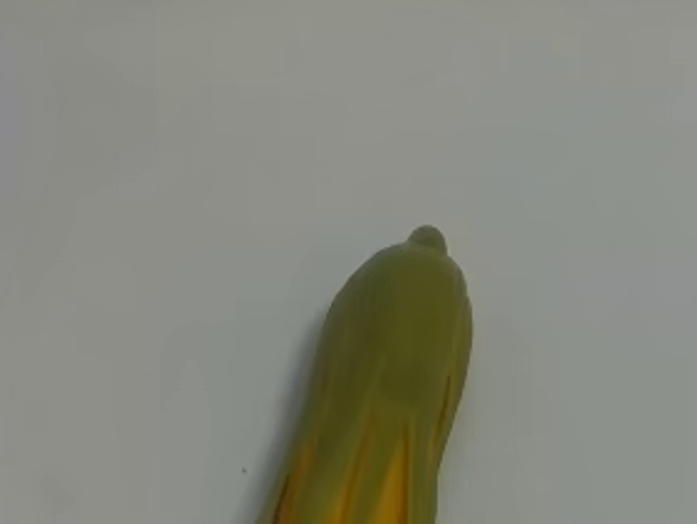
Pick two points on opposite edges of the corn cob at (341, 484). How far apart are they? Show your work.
Physical size ≈ 4.8 cm
Opposite edges: (278, 473), (436, 501)
Size in pixels = √((436 − 278)² + (501 − 473)²) = 160 px
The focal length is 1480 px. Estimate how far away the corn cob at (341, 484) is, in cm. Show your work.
Depth = focal length × physical size ÷ size in pixels = 1480 × 4.8 ÷ 160 = 44.4 cm
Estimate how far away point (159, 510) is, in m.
0.465
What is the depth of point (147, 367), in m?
0.504
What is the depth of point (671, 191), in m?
0.586
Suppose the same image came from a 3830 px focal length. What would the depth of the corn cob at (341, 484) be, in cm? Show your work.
Depth = focal length × physical size ÷ size in pixels = 3830 × 4.8 ÷ 160 = 114.9 cm
